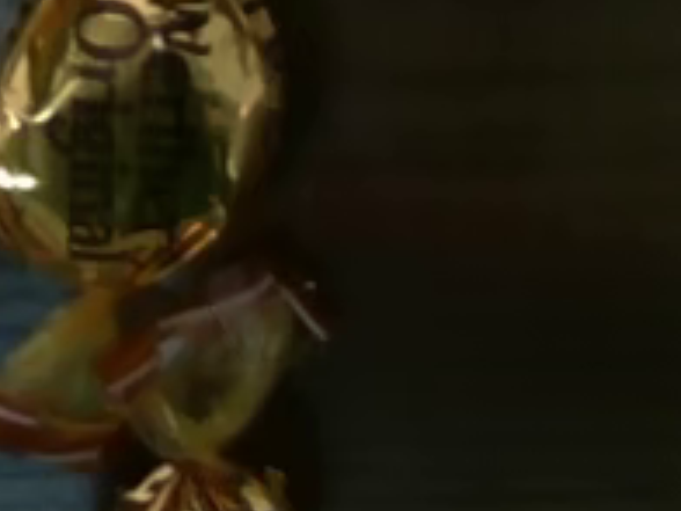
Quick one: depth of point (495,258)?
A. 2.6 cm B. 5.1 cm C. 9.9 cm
C
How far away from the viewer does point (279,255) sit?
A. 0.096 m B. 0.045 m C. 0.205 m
A
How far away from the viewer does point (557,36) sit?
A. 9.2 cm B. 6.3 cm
A
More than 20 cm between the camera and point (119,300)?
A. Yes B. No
B
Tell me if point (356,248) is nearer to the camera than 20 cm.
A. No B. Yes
B
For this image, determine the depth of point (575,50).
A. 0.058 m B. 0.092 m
B
